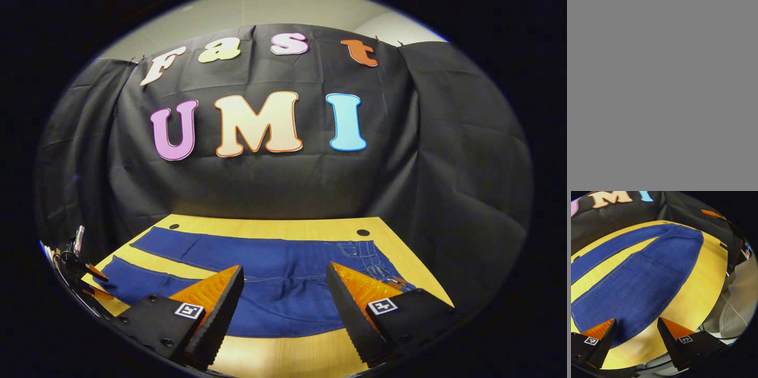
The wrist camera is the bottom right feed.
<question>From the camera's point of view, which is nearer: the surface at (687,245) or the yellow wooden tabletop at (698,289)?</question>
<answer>The nearer one is the yellow wooden tabletop at (698,289).</answer>
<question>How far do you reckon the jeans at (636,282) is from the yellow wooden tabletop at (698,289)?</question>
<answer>roughly 16.5 cm</answer>
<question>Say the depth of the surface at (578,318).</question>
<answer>I'd say 10.7 cm.</answer>
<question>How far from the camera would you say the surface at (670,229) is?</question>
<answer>I'd estimate 40.6 cm.</answer>
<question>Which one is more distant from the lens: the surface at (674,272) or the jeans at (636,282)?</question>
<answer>The surface at (674,272) sits farther back.</answer>
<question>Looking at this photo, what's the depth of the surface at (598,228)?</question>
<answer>Looks like 29.6 cm.</answer>
